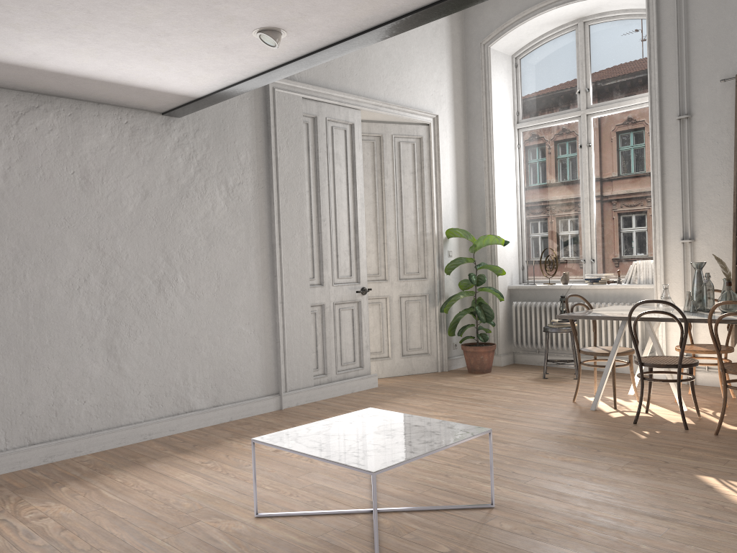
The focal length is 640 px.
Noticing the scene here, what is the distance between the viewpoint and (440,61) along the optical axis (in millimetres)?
7369

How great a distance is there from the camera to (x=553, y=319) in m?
7.13

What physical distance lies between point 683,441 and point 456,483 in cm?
170

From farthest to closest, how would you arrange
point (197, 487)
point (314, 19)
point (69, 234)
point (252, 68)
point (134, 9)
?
1. point (69, 234)
2. point (252, 68)
3. point (197, 487)
4. point (314, 19)
5. point (134, 9)

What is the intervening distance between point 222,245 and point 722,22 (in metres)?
4.85

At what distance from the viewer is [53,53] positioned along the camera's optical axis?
3505mm

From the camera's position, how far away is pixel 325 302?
609 cm

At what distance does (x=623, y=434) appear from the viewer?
441 cm

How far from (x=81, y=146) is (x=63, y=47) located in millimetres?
1141

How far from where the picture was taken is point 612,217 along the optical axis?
7038 mm

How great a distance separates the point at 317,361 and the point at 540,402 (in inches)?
80.9

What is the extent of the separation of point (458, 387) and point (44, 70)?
443cm

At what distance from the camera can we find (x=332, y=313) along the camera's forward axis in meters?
6.14

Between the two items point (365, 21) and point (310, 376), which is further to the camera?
point (310, 376)

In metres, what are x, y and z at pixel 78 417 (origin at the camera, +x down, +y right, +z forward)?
(0.94, -2.01, 4.42)

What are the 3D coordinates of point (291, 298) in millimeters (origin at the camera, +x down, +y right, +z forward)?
(149, -699, 5765)

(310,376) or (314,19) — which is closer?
(314,19)

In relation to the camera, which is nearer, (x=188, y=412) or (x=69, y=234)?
(x=69, y=234)

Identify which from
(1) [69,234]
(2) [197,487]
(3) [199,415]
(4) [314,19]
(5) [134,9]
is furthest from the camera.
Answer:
(3) [199,415]

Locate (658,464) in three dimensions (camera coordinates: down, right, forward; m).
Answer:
(1.07, 1.70, 3.74)

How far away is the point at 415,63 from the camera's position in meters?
7.05

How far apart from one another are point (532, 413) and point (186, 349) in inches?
110

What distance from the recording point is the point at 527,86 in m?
7.70
